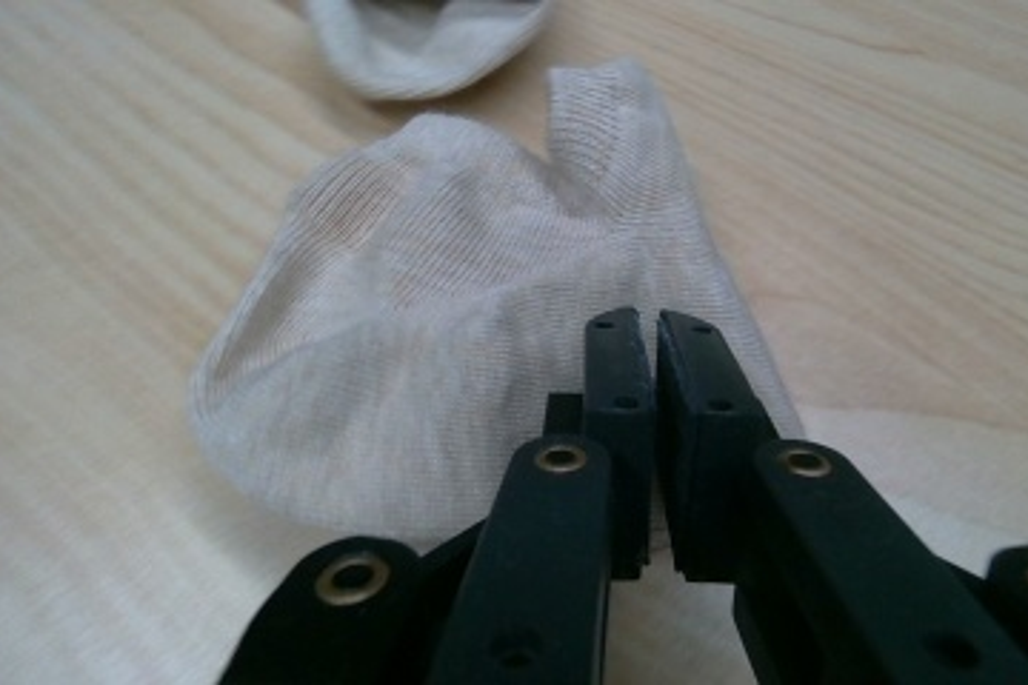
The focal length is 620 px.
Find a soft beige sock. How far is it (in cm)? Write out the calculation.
Location: (398, 346)
Edge pixels: (193, 416), (709, 241)
Size in pixels = √((709 − 193)² + (416 − 241)²) = 545 px
Actual size ≈ 9.3 cm
Depth = focal length × actual size ÷ size in pixels = 620 × 9.3 ÷ 545 = 10.6 cm
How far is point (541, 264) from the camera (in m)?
0.11
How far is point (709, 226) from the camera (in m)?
0.13
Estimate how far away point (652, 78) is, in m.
0.16
